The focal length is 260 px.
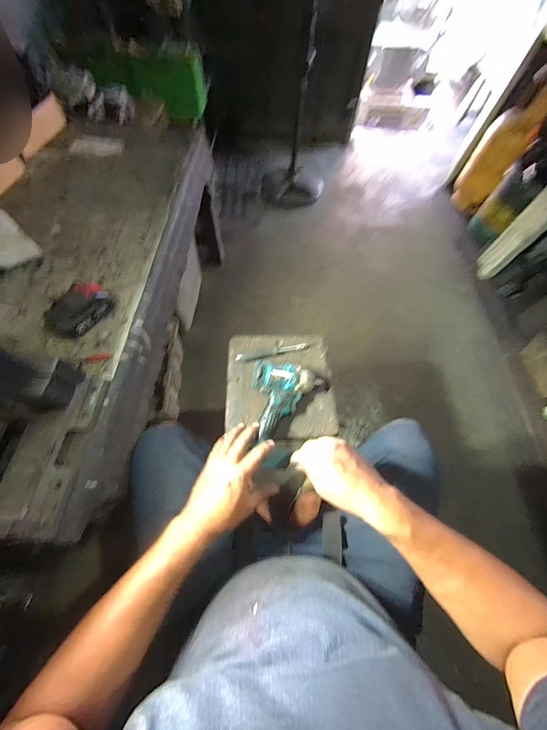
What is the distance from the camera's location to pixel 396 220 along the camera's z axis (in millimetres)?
1634

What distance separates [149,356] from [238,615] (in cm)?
48.5

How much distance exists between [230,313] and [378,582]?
3.552ft

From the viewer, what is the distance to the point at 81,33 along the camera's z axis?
1.190 m

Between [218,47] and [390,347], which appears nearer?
[390,347]

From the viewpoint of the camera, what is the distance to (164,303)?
0.651 meters

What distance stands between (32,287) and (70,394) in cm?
33.0

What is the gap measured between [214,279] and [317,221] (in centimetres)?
80.0

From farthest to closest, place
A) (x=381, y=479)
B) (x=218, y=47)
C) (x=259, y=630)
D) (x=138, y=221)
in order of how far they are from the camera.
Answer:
(x=218, y=47)
(x=138, y=221)
(x=381, y=479)
(x=259, y=630)

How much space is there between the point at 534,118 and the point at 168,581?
2014mm

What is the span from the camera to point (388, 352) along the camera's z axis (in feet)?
3.703

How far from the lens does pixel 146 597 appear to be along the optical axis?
316 mm

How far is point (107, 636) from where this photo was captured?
11.40 inches

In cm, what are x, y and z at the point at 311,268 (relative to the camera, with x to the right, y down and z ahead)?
(20.8, -52.7, 140.5)

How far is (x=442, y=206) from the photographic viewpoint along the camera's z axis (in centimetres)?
157.6

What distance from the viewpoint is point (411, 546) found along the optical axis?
0.325 meters

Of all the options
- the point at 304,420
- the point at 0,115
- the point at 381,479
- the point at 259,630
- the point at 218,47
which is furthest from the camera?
the point at 218,47

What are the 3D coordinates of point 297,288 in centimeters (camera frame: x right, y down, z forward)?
(12.8, -40.1, 135.1)

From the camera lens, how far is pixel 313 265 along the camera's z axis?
1.416 m

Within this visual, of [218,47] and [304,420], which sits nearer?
[304,420]

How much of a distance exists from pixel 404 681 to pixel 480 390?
46.48 inches

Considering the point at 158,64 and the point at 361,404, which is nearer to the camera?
the point at 361,404

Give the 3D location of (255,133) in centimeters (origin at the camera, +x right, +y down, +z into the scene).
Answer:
(-13.0, -171.0, 190.2)
